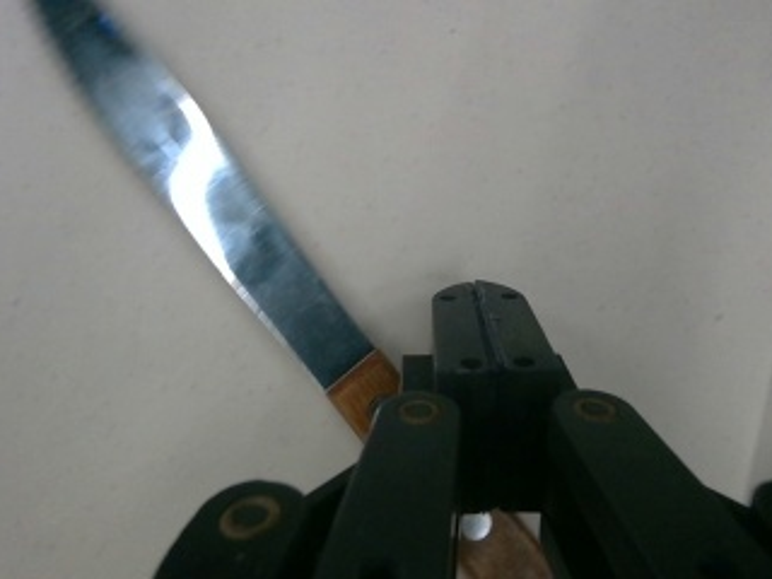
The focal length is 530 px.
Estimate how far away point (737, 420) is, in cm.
12.7
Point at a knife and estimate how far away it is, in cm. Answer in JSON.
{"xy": [153, 119], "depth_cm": 10.8}
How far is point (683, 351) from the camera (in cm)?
12.6
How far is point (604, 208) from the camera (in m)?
0.126
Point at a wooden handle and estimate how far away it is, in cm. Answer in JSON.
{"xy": [370, 382], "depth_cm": 10.6}
